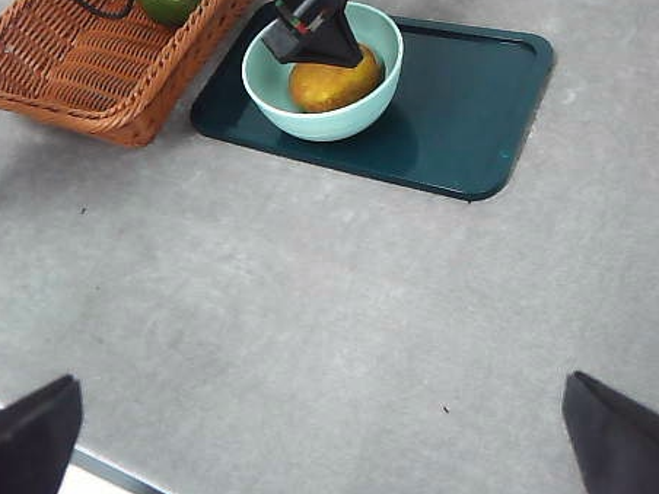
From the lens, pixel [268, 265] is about 0.46 meters away.
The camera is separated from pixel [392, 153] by 0.49 meters.
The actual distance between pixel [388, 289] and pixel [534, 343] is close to 0.10 meters.
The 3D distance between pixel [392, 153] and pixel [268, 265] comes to 0.13 meters.
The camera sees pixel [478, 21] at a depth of 0.55 meters.
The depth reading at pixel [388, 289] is 0.44 meters.
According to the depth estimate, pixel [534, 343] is 0.40 meters from the camera.
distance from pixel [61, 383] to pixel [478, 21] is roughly 0.51 meters
